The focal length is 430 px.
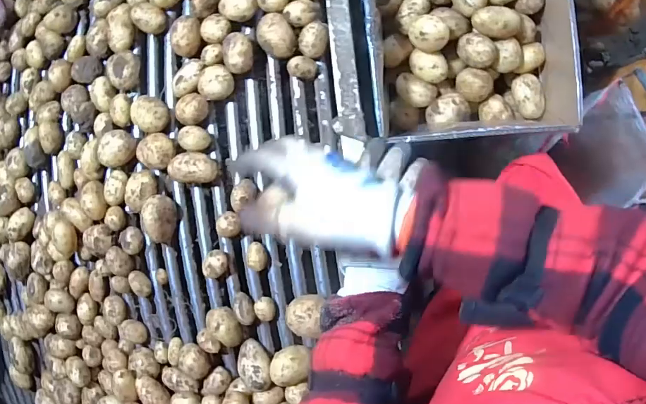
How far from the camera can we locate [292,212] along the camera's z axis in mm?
345

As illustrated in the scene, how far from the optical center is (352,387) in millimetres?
377

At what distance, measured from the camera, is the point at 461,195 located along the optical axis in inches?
12.09

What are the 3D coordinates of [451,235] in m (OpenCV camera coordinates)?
(0.090, 0.024, 0.295)

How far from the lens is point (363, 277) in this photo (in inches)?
16.80

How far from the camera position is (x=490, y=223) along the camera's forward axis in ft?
0.954

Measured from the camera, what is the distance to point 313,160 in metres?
0.353

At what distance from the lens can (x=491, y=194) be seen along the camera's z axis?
11.95 inches

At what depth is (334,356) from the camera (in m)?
0.386

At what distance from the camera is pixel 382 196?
322 millimetres

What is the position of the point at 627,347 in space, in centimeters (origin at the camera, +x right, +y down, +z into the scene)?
(19.6, 9.8, 22.1)

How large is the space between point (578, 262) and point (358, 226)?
16.8cm

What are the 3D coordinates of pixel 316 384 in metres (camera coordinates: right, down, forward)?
(-0.011, 0.178, 0.400)
